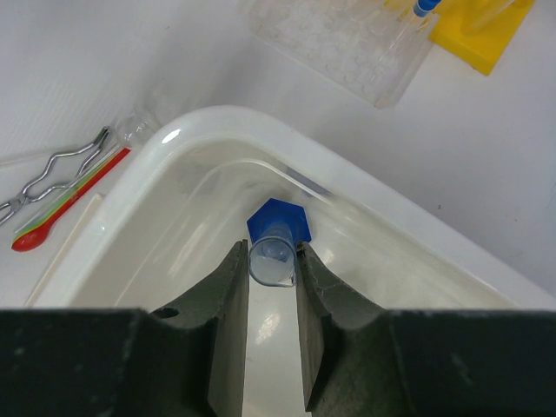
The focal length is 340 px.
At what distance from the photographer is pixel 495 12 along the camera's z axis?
0.24 meters

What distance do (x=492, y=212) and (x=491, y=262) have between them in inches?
8.10

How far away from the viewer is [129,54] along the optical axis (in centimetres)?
30.7

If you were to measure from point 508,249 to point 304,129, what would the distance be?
0.706ft

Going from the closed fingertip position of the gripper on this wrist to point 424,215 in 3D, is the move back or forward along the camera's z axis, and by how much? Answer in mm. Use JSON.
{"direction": "back", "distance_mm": 18}

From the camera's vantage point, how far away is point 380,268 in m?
0.31

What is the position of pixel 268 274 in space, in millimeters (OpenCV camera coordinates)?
(-4, 27, 138)

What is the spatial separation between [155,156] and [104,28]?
25.0 centimetres

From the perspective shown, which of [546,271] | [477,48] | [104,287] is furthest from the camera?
[546,271]

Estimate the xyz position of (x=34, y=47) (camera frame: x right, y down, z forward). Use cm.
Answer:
(-22.4, -14.9, 30.9)

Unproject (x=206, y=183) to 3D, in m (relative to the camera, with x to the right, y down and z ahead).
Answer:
(-0.037, -0.014, 0.178)

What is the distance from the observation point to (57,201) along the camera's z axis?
0.32 meters

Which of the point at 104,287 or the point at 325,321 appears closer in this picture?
the point at 325,321

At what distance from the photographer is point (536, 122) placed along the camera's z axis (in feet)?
0.98

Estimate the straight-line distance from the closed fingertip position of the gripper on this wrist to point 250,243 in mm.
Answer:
162

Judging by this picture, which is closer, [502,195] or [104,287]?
[104,287]

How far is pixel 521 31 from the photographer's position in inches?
11.60

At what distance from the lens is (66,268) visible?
137 mm

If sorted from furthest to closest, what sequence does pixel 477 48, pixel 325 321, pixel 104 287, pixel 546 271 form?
pixel 546 271
pixel 477 48
pixel 104 287
pixel 325 321

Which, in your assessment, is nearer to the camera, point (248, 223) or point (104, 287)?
point (104, 287)

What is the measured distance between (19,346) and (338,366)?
0.05m

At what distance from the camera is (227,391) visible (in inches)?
3.12

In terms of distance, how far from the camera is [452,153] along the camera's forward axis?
302 mm

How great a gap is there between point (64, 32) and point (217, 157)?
0.878 ft

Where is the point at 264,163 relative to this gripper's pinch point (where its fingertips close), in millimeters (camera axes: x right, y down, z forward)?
(-4, -38, 5)

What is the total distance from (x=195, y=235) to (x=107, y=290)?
0.15 m

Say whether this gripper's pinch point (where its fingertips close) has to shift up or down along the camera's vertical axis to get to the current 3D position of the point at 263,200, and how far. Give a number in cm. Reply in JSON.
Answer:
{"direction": "up", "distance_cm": 2.5}
